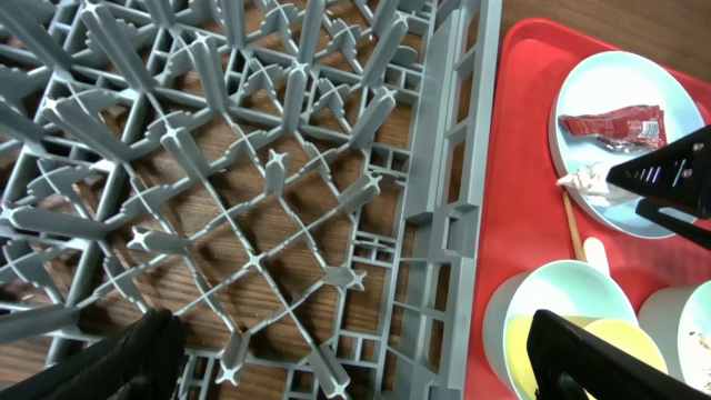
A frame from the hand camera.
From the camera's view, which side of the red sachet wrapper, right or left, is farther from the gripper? right
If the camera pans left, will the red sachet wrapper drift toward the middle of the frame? no
